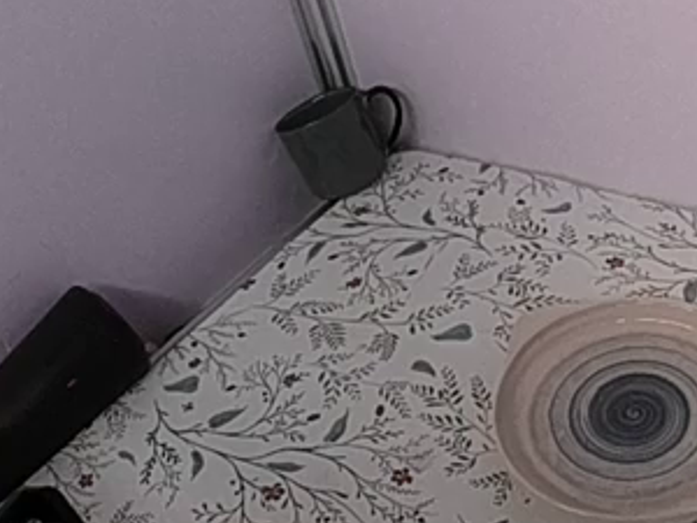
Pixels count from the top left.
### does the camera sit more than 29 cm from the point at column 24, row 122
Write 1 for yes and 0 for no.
1

